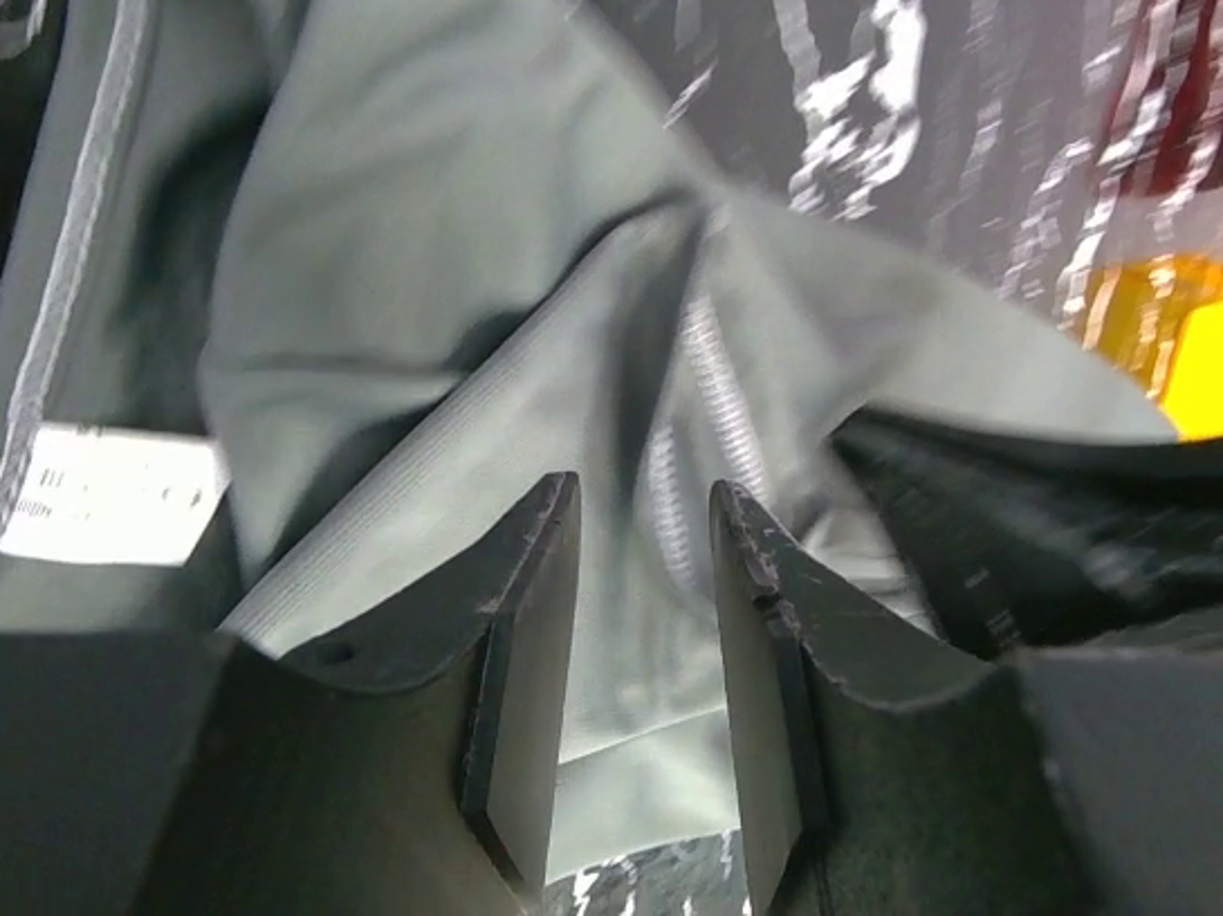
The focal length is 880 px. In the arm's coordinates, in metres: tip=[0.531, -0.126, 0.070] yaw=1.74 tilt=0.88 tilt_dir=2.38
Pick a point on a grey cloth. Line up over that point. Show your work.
Grey cloth: pixel (490, 281)
Where the gripper would land: (478, 410)
Gap right in the picture ≈ 0.007 m
Gap up in the picture ≈ 0.025 m
Picture right, in the arm's axes = (cos(yaw), sin(yaw)) = (cos(1.74), sin(1.74)) = (-0.168, 0.986)
Picture up, in the arm's axes = (-sin(yaw), cos(yaw)) = (-0.986, -0.168)
Move = gap right · picture right + gap up · picture up = 0.007 · (-0.168, 0.986) + 0.025 · (-0.986, -0.168) = (-0.026, 0.003) m
New position = tip + move = (0.531, -0.126) + (-0.026, 0.003) = (0.505, -0.123) m
Distance to move = √((-0.026)² + 0.003²) = 0.026 m
Lined up to begin with (within 0.02 m)? 0.026 ≥ 0.02, so no
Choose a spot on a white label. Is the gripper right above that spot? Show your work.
White label: pixel (106, 495)
Where the gripper would land: (478, 410)
Gap right in the picture ≈ -0.068 m
Gap up in the picture ≈ 0.001 m
Picture right, in the arm's axes = (cos(yaw), sin(yaw)) = (cos(1.74), sin(1.74)) = (-0.168, 0.986)
Picture up, in the arm's axes = (-sin(yaw), cos(yaw)) = (-0.986, -0.168)
Move = gap right · picture right + gap up · picture up = -0.068 · (-0.168, 0.986) + 0.001 · (-0.986, -0.168) = (0.010, -0.067) m
New position = tip + move = (0.531, -0.126) + (0.010, -0.067) = (0.541, -0.193) m
Distance to move = √(0.010² + (-0.067)²) = 0.068 m
Lined up (within 0.02 m)? 0.068 ≥ 0.02, so no
